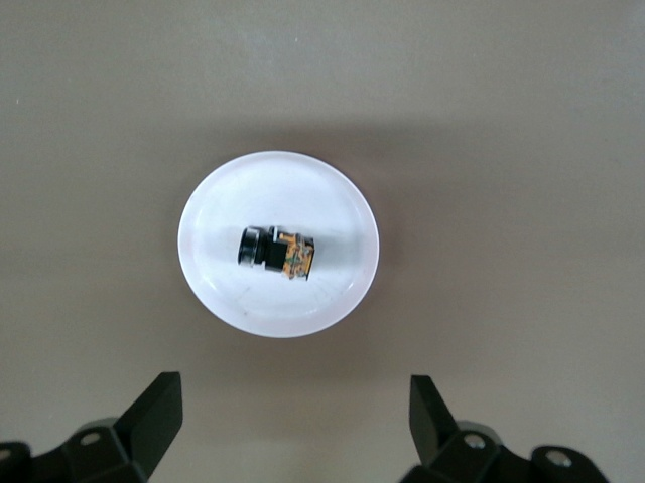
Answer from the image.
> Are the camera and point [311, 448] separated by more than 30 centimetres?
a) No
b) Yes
b
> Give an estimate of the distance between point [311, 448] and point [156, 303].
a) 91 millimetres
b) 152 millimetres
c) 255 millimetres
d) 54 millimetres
c
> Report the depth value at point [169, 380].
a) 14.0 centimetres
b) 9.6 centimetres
a
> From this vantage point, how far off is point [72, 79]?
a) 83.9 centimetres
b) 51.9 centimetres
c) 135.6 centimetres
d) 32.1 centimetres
d
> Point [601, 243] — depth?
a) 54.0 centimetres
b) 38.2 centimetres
b
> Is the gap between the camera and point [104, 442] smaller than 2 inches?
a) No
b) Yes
a
